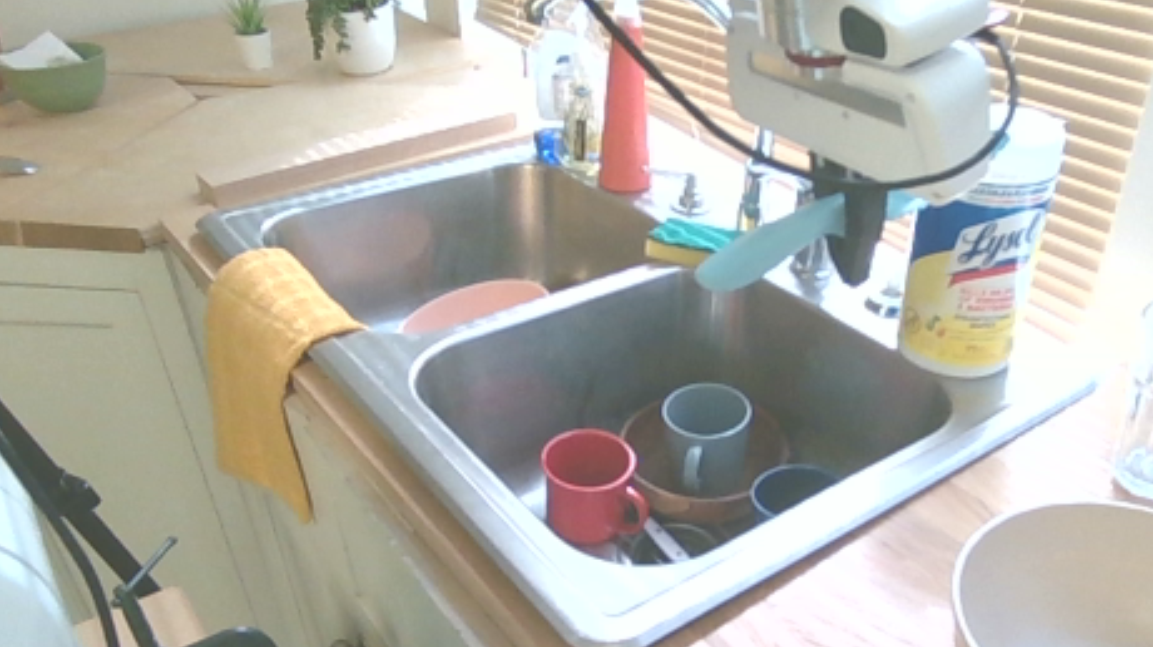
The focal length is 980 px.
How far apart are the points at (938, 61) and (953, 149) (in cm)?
4.4
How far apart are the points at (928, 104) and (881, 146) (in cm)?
5.9
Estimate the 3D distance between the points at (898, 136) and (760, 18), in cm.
12.5
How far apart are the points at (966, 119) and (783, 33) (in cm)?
11.1
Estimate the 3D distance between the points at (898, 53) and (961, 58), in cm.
3.7
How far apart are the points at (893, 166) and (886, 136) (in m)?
0.017
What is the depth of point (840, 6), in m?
0.497
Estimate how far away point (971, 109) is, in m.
0.503
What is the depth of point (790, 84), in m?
0.597
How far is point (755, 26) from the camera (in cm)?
59.8
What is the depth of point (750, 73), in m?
0.628
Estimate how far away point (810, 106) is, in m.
0.590
